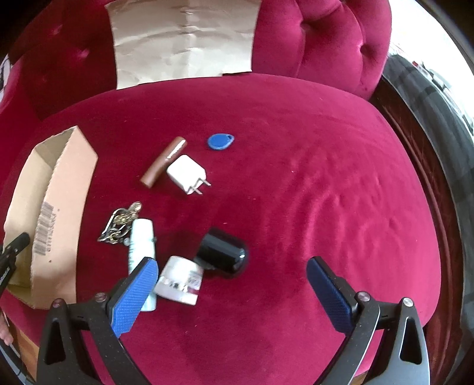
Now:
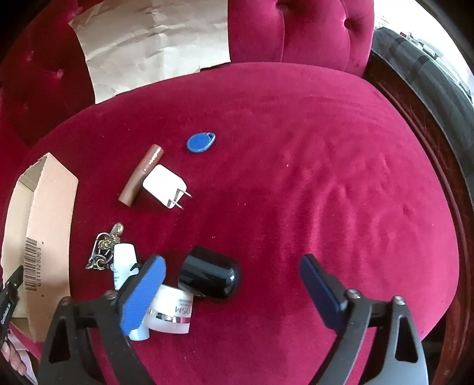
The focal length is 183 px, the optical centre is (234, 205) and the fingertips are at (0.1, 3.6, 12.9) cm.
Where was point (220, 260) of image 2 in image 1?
[233, 240]
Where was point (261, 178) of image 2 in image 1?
[270, 178]
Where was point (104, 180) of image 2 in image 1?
[125, 161]
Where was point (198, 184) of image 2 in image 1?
[215, 176]
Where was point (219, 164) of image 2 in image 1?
[236, 162]
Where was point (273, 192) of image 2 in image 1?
[279, 191]
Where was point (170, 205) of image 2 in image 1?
[189, 191]
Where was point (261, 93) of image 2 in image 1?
[277, 105]
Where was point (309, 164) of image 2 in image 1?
[311, 173]
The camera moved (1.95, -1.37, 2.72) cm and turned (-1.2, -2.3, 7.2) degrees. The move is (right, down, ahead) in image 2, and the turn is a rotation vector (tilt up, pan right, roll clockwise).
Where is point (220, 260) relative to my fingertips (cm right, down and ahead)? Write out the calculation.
In image 1: (233, 240)
Lens distortion: small
With the camera's turn undone = (233, 240) rotated by (1.2, 2.3, -7.2) degrees = (244, 235)
Parallax in y = 235 - 260 = -25 px
Pixels from centre = 235 - 205 = 30 px
Depth = (focal length * move down - pixels from centre * move ahead) / parallax = (183 * (-1.37) - 30 * 2.72) / (-25) = (-250.71 - 81.6) / (-25) = -332.31 / (-25) = 13.3 cm
Right of the camera ~ -1.0 cm
Down from the camera ~ 4.2 cm
Offset = (right, down, depth) - fingertips = (-1.0, 4.2, 13.3) - (0.1, 3.6, 12.9) = (-1.1, 0.6, 0.4) cm
Would the fingertips close on that exact spot? yes
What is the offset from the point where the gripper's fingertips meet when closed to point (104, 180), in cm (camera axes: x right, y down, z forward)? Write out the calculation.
In image 1: (125, 161)
Lens distortion: too large to triangulate
Depth by eye ~ 18.7 cm
Right of the camera ~ -16.4 cm
Down from the camera ~ -3.1 cm
Offset = (right, down, depth) - fingertips = (-16.4, -3.1, 18.7) - (0.1, 3.6, 12.9) = (-16.5, -6.7, 5.8) cm
Would the fingertips close on that exact spot? no
